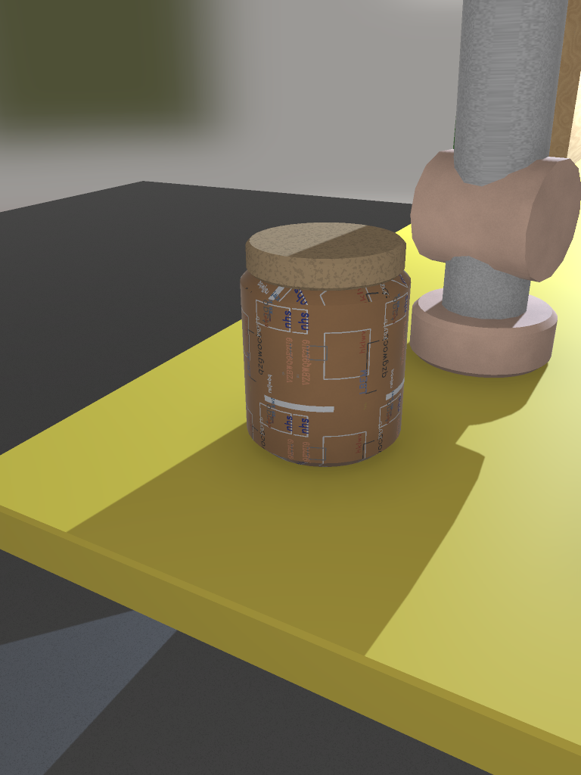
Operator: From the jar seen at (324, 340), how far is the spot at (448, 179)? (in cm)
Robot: about 18.0 centimetres
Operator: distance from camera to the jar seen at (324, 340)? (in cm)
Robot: about 31.0 centimetres
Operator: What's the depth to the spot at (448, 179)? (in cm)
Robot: about 42.3 centimetres
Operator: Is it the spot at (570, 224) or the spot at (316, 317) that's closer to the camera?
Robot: the spot at (316, 317)
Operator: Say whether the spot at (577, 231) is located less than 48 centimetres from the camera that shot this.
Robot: no
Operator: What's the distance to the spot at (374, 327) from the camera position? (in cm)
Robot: about 31.3 centimetres
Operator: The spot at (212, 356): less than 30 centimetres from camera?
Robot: no
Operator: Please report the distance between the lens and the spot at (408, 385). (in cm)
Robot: about 43.3 centimetres
